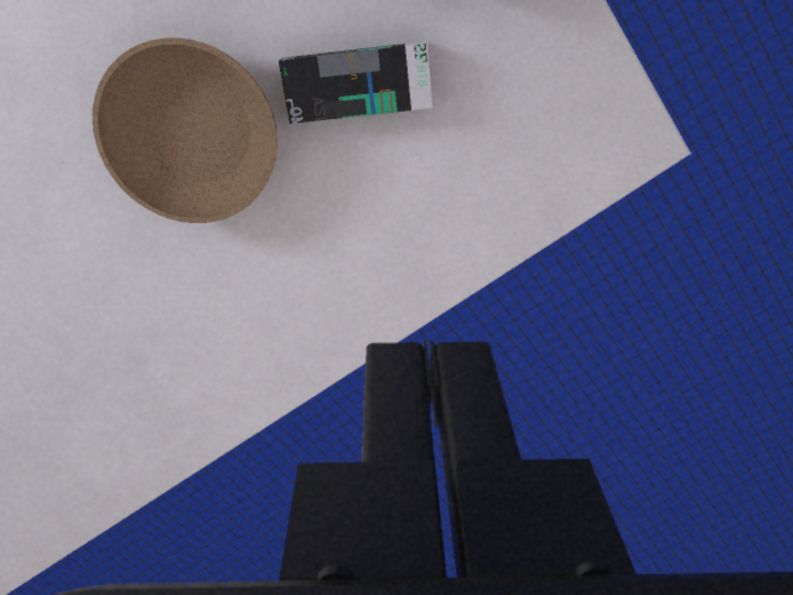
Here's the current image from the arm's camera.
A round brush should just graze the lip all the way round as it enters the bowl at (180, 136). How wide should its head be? 12.5 cm.
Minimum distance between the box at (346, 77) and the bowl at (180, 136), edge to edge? 1.0 cm.
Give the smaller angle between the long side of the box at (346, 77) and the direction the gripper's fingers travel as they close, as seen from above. 6 deg.
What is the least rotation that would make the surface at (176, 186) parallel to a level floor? 32 deg.
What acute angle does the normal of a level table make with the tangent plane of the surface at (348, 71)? 90 deg.
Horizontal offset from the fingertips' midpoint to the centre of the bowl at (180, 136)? 16.7 cm.
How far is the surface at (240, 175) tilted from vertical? 59 deg.
